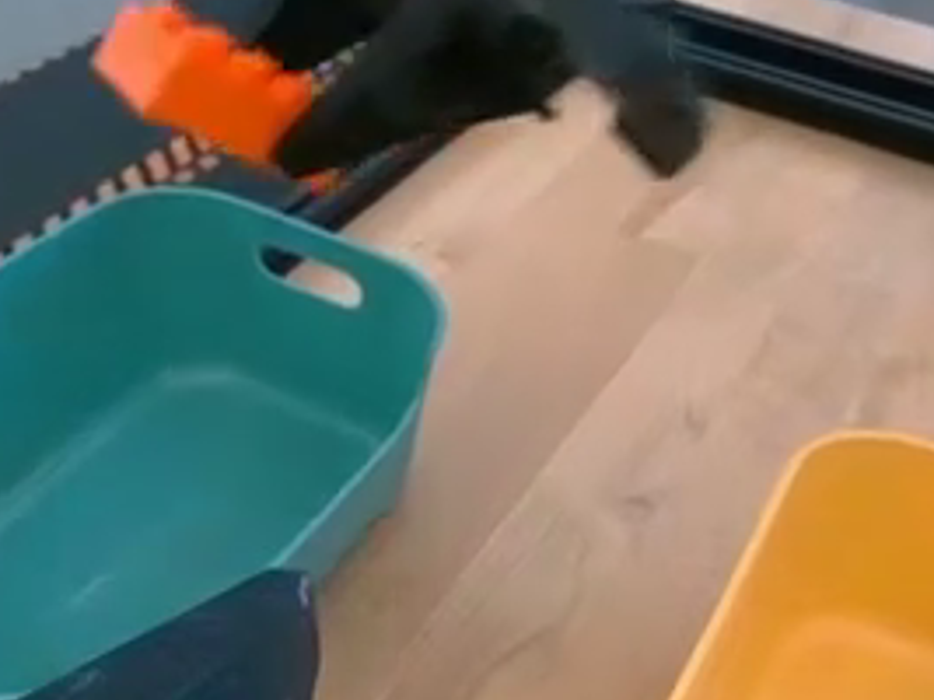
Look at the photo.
the orange block, width ~2.7 cm
Which is the more distant of the teal bin and the orange block? the teal bin
